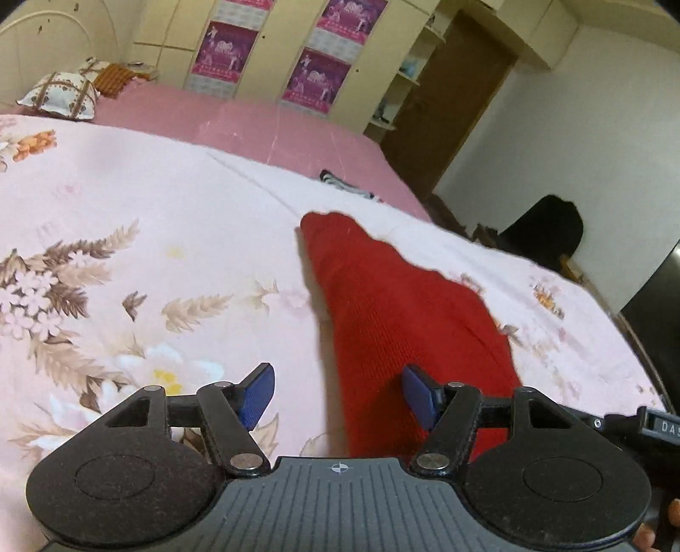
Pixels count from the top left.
Which has the larger depth value, pixel (297,405) or pixel (134,64)?
Answer: pixel (134,64)
Which has the larger depth value, pixel (91,179) or pixel (276,64)?
Answer: pixel (276,64)
Which has the larger depth value, pixel (412,76) or pixel (229,42)?
Answer: pixel (412,76)
please estimate depth for pixel (315,31)
Measure in meters. Digits only.
Answer: 1.77
Can you estimate how far pixel (229,42) is from pixel (297,405)? Measure in meters. Digits only.
Answer: 2.59
I'm wondering how far pixel (315,31) is from pixel (134,64). Measure in meters. Digits only.
Answer: 1.42
